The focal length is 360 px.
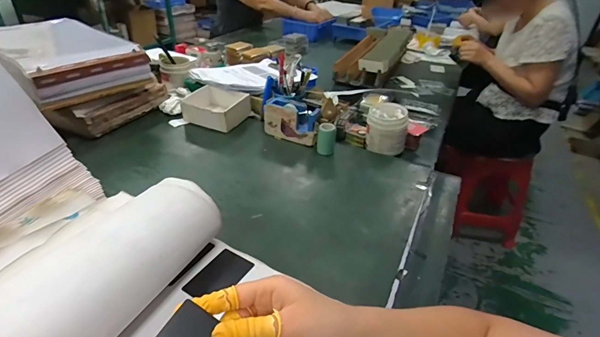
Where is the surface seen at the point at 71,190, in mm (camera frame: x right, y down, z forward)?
(-388, 38, 605)

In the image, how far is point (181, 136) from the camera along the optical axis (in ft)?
2.81

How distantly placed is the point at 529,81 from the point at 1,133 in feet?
4.66

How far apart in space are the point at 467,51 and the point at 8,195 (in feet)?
4.30

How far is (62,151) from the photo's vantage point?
2.167 ft

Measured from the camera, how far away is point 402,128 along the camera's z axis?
2.705 feet

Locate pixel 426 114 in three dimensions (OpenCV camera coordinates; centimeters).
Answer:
(34.9, -15.0, 98.6)

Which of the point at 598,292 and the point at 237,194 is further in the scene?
the point at 598,292

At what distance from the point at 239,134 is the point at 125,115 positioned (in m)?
0.29

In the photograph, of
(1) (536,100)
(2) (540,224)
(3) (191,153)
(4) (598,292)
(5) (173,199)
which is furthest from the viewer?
(2) (540,224)

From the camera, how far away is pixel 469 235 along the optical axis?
166.9cm

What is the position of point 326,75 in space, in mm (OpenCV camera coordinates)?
(113, -391, 1493)

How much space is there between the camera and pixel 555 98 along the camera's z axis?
1.29 m

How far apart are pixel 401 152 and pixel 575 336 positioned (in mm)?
1164

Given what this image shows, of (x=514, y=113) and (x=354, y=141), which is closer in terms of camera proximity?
(x=354, y=141)

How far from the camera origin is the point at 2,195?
56.6cm

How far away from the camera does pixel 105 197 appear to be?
62.4 centimetres

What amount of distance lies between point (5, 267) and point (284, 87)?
0.68 m

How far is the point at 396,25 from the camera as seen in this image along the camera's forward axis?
1.63 m

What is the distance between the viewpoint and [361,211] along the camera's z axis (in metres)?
0.66

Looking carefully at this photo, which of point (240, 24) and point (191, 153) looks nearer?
point (191, 153)

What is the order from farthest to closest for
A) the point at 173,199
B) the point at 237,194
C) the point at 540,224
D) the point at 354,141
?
the point at 540,224, the point at 354,141, the point at 237,194, the point at 173,199

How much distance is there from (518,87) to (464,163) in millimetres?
469
